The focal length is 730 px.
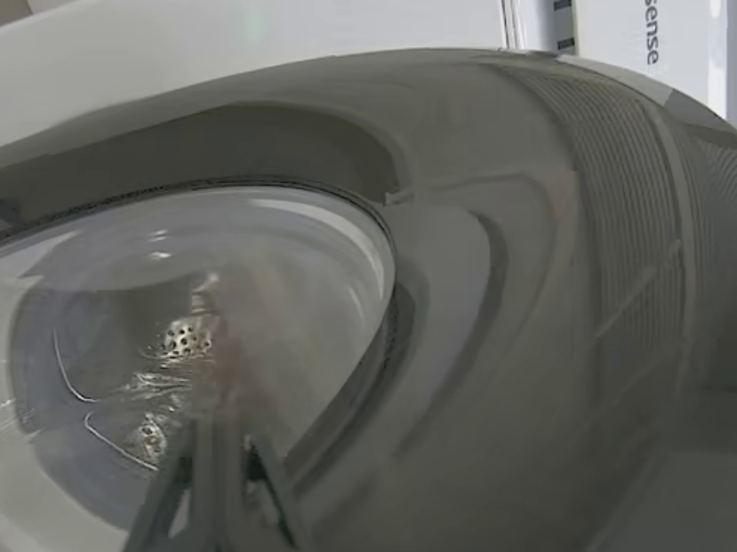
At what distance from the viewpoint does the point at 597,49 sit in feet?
1.392

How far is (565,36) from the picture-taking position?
41.7 cm

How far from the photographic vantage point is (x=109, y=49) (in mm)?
394

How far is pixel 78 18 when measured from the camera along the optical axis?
1.275 feet
